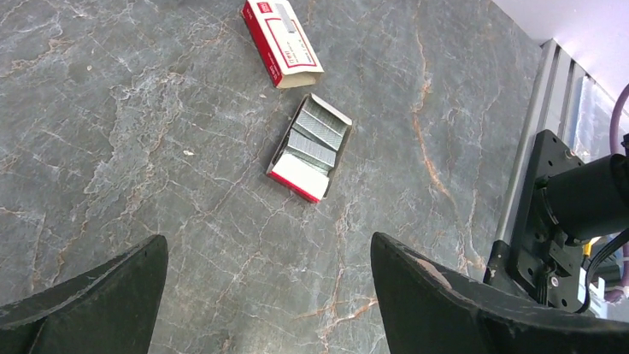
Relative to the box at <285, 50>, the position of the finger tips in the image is lower.
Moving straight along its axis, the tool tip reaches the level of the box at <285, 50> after 0.16m.
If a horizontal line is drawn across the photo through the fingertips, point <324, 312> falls below it.
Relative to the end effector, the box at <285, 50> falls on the right.
